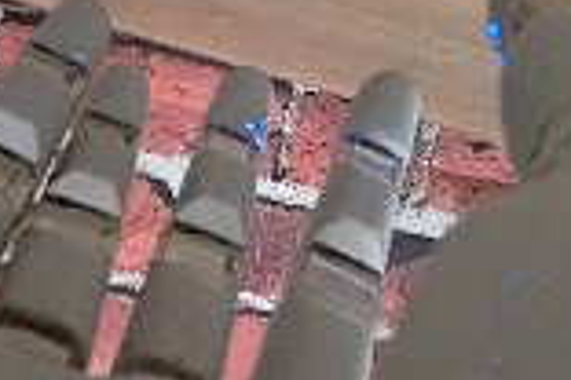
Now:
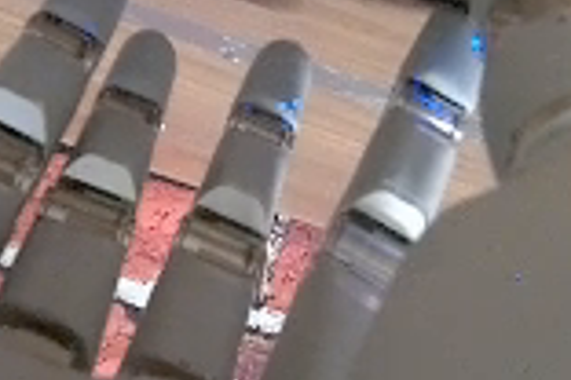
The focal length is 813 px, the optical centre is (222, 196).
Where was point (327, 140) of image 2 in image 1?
out of view
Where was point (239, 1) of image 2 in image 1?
out of view
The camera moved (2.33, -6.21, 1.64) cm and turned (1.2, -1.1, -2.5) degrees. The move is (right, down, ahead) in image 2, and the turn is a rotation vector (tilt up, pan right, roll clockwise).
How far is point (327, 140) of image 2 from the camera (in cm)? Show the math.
In image 1: out of view, so can't triangulate
Depth by eye ≈ 29.8 cm
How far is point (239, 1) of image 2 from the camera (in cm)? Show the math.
In image 1: out of view, so can't triangulate
Depth by eye ≈ 20.1 cm
